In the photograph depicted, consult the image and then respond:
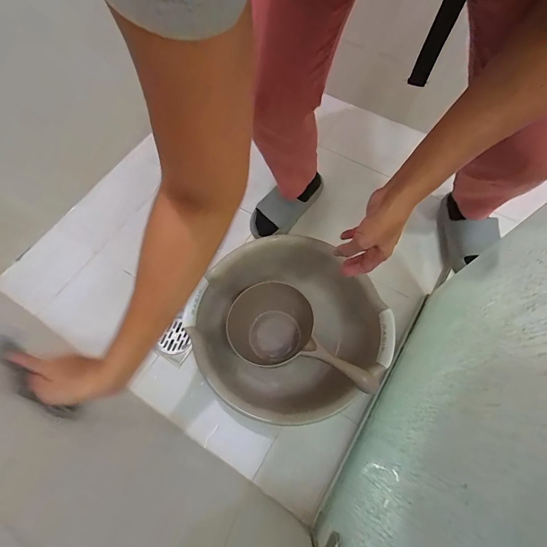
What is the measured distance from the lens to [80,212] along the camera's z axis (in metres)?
0.83

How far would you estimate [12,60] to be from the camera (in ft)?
1.92

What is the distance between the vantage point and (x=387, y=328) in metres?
0.56

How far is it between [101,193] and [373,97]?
0.77 metres

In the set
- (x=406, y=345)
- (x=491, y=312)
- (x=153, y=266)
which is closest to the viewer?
(x=153, y=266)

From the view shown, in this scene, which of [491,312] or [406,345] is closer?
[491,312]

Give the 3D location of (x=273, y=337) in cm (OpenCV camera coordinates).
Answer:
(0.0, 14.1, 67.6)

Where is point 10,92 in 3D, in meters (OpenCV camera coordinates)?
(-0.519, -0.358, 0.610)

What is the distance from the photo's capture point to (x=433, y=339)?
19.69 inches

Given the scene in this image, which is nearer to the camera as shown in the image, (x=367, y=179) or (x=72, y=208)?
(x=72, y=208)

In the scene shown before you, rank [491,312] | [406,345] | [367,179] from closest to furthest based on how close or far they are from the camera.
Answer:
[491,312], [406,345], [367,179]

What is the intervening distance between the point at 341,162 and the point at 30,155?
81.2 centimetres

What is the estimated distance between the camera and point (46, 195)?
0.76 m

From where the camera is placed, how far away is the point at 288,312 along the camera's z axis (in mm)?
675

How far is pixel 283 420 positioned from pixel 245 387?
0.550 ft

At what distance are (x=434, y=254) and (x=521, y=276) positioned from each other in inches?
17.36

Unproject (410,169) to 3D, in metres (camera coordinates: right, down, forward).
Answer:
(0.154, -0.117, 0.346)

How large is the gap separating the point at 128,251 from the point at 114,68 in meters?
0.46

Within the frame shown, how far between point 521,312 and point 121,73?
96.6cm

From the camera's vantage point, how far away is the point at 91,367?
0.33 metres

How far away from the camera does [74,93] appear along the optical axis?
0.72m

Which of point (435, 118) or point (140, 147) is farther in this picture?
point (140, 147)

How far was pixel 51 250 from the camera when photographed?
2.614ft
